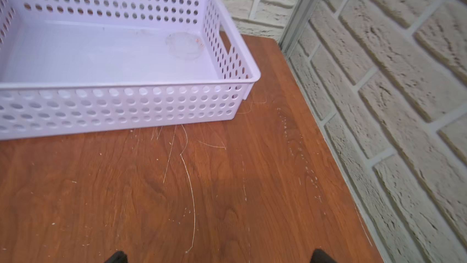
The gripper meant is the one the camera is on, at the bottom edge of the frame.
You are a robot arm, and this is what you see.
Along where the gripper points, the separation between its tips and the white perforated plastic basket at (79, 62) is 25.0 cm.
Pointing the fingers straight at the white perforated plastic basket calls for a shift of 21.9 cm to the left and 7.9 cm up.
